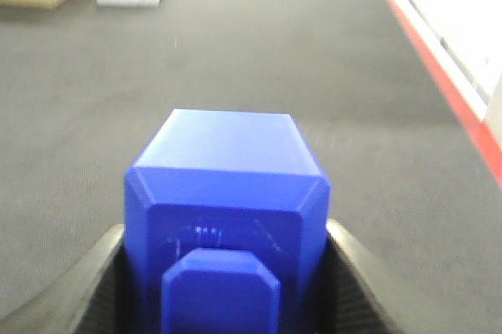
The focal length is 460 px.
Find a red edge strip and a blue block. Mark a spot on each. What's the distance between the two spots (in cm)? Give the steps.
Red edge strip: pixel (457, 94), depth ≈ 73.1 cm
Blue block: pixel (225, 179), depth ≈ 10.8 cm
Difference across the image ≈ 38.0 cm
Depth difference = 73.1 − 10.8 = 62.3 cm
Total distance = √(difference across the image² + depth difference²) = √(38.0² + 62.3²) = 73.0 cm
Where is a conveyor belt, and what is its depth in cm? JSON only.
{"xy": [33, 110], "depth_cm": 65.1}
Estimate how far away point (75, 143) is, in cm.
58.6
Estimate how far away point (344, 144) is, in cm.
60.1
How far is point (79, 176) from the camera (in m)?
0.530
